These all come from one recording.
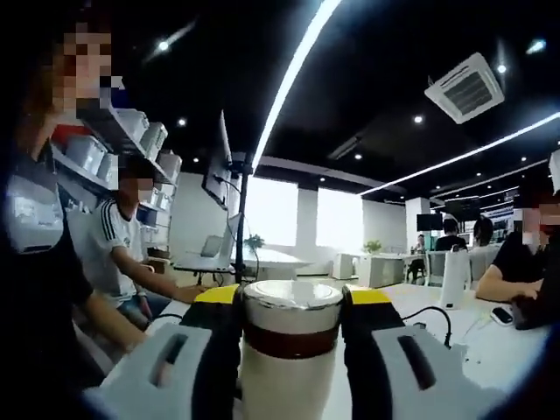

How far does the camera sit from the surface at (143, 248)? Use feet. Approximately 5.1 ft.
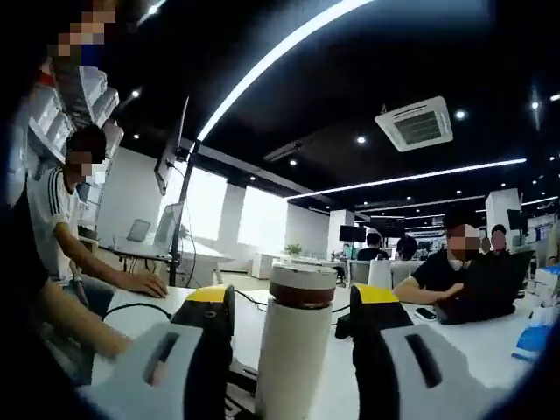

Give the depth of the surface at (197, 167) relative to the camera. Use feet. Approximately 14.1 ft.
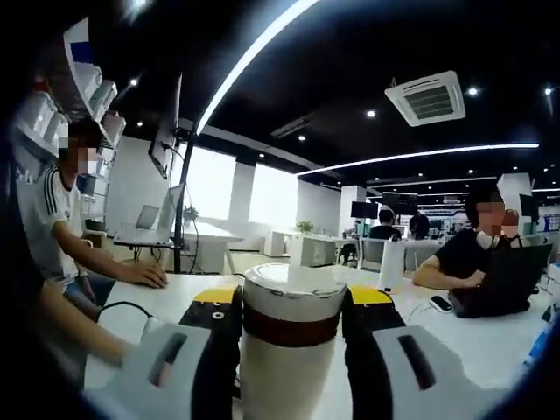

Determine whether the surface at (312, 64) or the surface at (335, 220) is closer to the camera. The surface at (312, 64).
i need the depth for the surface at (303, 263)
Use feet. Approximately 12.5 ft.
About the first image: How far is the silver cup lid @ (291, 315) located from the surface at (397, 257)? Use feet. Approximately 12.0 ft.
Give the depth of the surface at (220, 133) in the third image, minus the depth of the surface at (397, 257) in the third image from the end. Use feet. 2.6 ft.
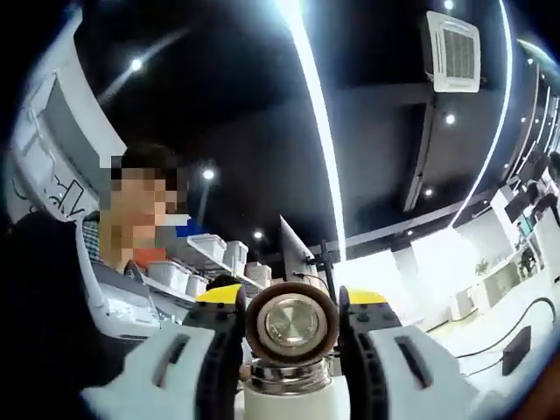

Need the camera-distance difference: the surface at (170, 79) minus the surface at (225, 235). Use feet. Approximately -7.5 ft.
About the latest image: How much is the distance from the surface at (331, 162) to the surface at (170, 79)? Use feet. Approximately 7.0 ft.
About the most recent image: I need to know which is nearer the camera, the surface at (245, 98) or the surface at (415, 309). The surface at (245, 98).
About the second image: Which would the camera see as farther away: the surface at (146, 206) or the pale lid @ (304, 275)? The surface at (146, 206).
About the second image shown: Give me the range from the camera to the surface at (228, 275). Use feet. Approximately 13.4 ft.
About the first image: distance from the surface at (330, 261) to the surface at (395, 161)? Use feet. Approximately 10.1 ft.
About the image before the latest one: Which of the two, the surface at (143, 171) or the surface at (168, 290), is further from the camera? The surface at (143, 171).
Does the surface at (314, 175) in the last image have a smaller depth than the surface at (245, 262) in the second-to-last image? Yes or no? Yes.
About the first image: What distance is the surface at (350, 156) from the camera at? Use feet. Approximately 12.8 ft.
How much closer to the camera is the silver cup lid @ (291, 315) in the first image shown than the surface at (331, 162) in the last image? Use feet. 6.3 ft.
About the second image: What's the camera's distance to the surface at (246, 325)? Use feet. Approximately 1.4 ft.
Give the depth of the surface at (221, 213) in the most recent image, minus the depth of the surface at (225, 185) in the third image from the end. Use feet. -5.2 ft.
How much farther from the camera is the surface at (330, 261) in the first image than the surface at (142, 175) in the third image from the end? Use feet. 5.4 ft.
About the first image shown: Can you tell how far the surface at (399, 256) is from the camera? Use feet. Approximately 9.7 ft.
